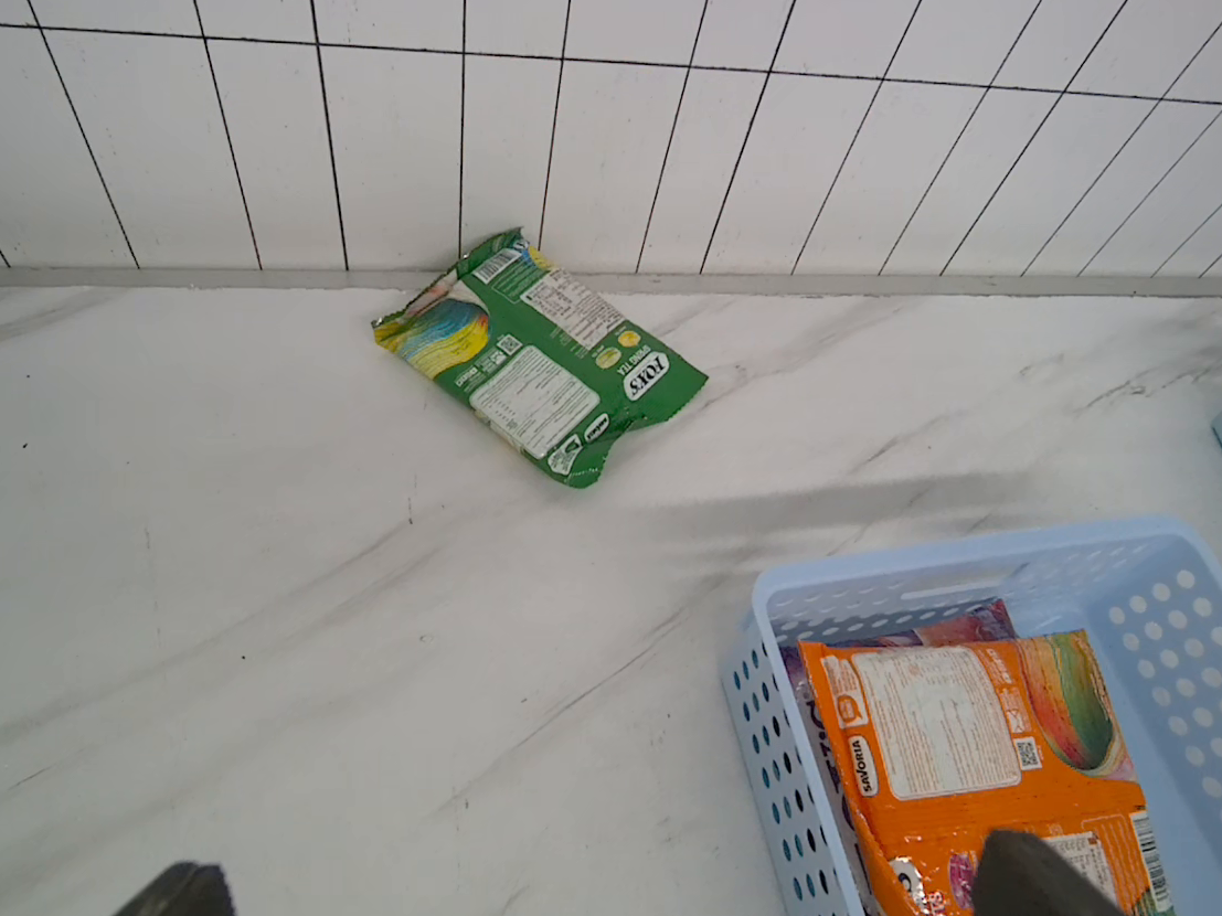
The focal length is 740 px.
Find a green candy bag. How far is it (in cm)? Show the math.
Pixel: (537, 354)
Edge pixels: (438, 279), (631, 428)
Span in pixels = sqrt((631 - 438)**2 + (428 - 279)**2) = 244 px
Physical span ~ 15.9 cm
Distance from the camera = focal length * physical span / span in pixels = 740 * 15.9 / 244 = 48.2 cm
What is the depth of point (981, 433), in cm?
51.3
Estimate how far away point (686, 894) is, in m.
0.34
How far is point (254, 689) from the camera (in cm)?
35.5
